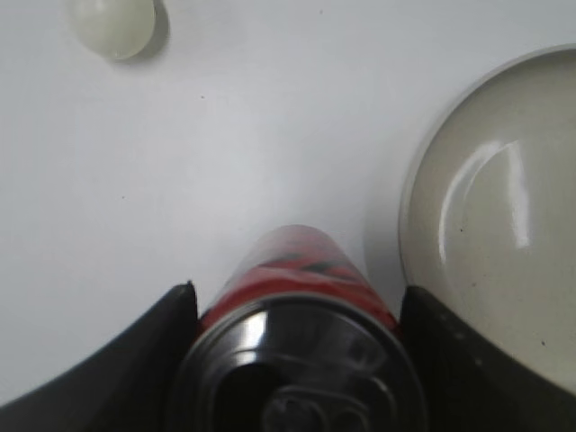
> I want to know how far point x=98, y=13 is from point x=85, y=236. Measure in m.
Close to 0.126 m.
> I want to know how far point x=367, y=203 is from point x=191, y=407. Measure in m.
Close to 0.197 m.
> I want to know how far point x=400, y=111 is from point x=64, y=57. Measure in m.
Close to 0.206 m.
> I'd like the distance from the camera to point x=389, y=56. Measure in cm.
Around 27.1 cm.
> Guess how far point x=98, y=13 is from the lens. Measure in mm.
Depth: 230 mm.
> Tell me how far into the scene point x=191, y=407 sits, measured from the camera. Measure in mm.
89 mm or so.
